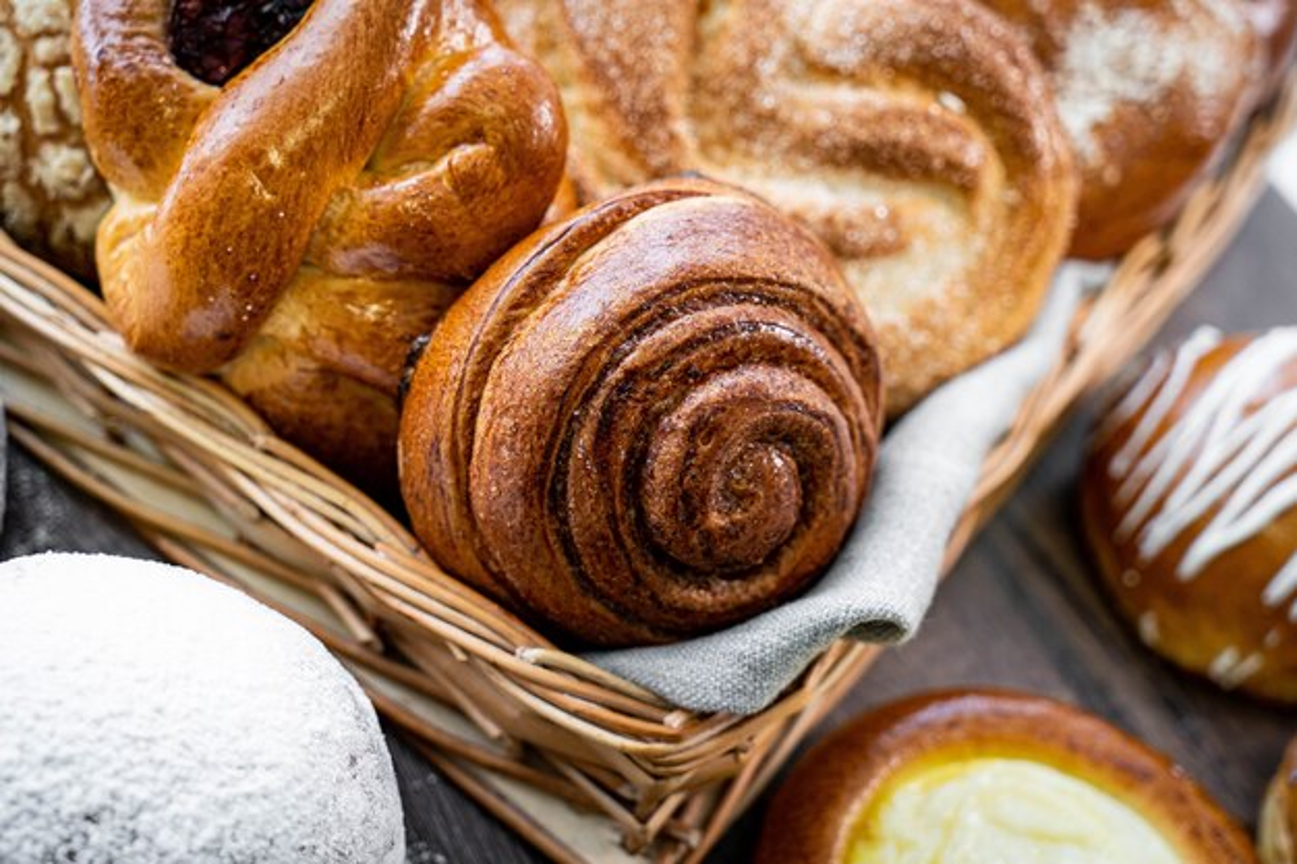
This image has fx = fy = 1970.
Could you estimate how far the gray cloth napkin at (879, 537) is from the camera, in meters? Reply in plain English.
In this image, the depth of the gray cloth napkin at (879, 537) is roughly 0.425 m.
